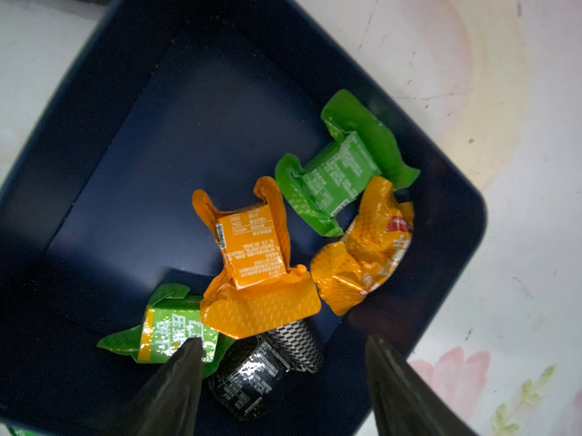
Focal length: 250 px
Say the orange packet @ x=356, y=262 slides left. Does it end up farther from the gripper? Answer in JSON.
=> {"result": false}
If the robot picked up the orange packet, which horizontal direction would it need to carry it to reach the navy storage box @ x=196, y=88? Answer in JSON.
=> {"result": "left"}
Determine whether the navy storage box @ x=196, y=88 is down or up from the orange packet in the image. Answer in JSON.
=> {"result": "up"}
